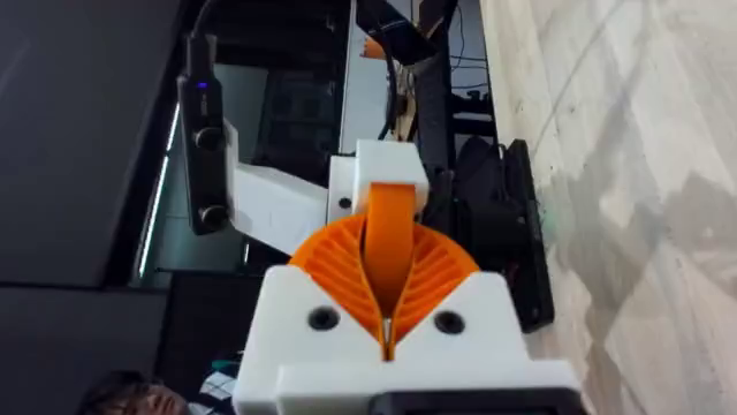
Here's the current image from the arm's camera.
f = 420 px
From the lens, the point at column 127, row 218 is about 231 cm away.
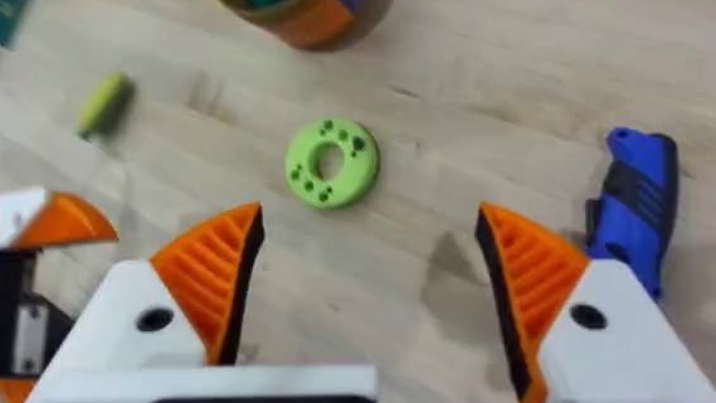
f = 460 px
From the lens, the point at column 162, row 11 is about 52 cm away.
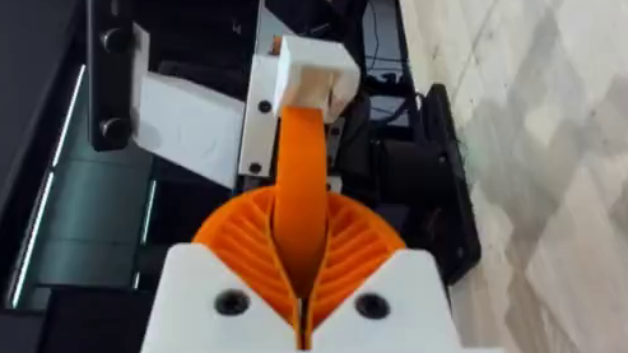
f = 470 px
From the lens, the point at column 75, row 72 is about 292 cm away.
